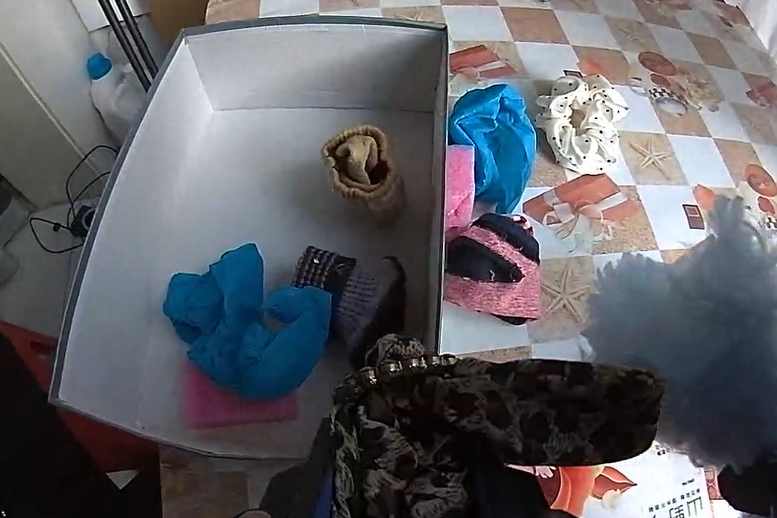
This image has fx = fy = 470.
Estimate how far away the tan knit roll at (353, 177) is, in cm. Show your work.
Real size ≈ 3.8 cm
Edge pixels: (333, 184), (391, 165)
Size in pixels = √((391 − 333)² + (184 − 165)²) = 61 px
Distance = focal length × real size ÷ size in pixels = 470 × 3.8 ÷ 61 = 29.3 cm
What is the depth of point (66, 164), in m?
0.852
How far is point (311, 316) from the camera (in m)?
0.260
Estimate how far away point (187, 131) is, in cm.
33.1
